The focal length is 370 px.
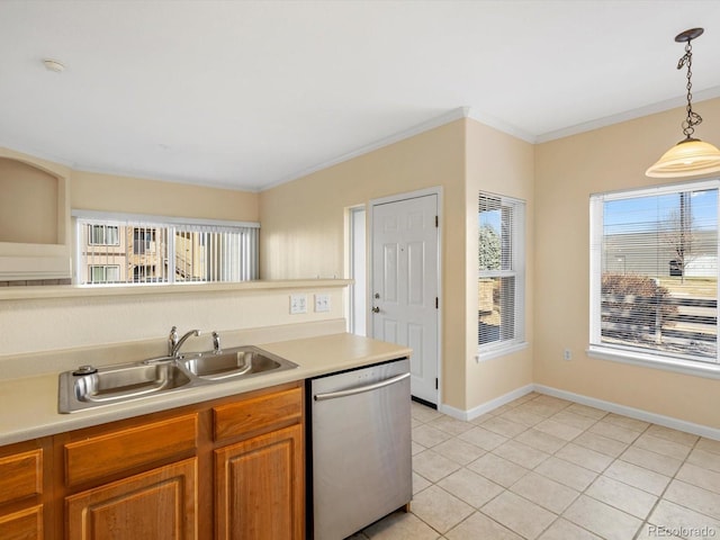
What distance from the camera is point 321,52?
2348 mm

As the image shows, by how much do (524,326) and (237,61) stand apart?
352cm

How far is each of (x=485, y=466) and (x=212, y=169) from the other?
4.84 metres

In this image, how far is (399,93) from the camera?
9.55 feet

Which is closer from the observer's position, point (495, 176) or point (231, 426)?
point (231, 426)

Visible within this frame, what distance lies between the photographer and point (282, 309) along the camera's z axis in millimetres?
2219

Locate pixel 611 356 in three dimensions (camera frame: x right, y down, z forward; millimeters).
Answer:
(2297, 786, 3377)

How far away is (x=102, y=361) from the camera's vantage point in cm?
166

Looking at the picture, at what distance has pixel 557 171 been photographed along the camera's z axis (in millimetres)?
3738

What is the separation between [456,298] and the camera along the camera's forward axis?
326 centimetres

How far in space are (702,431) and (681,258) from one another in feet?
4.50

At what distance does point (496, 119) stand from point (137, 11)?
2832 mm

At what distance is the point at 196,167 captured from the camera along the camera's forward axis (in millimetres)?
5062

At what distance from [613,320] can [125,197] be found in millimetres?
6177

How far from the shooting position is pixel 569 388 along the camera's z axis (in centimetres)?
368

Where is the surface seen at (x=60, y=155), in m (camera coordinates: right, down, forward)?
(-3.62, -1.38, 4.46)

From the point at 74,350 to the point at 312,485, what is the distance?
1.19 m

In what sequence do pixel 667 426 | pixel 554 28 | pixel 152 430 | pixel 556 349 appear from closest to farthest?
1. pixel 152 430
2. pixel 554 28
3. pixel 667 426
4. pixel 556 349

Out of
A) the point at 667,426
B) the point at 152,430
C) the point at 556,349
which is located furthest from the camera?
the point at 556,349

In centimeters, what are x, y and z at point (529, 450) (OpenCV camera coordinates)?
(124, 132, 270)

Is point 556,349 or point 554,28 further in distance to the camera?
point 556,349

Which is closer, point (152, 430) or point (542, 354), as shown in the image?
point (152, 430)

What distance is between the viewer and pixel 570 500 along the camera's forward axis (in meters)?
2.13
